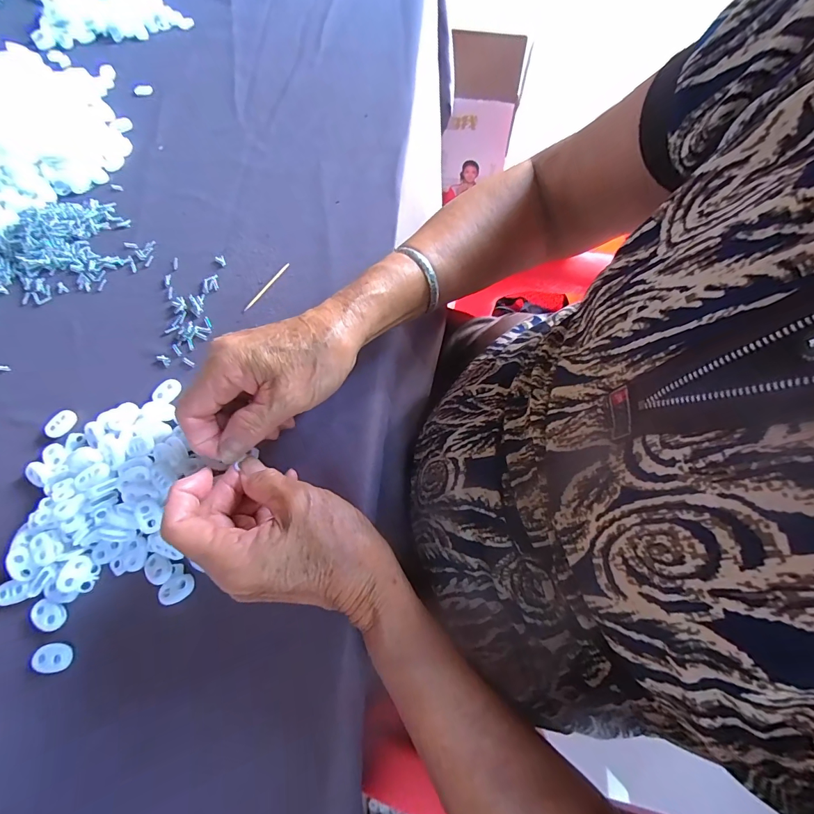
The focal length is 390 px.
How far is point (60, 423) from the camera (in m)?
0.30
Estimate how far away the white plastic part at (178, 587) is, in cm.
25.4
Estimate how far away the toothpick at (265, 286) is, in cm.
34.6
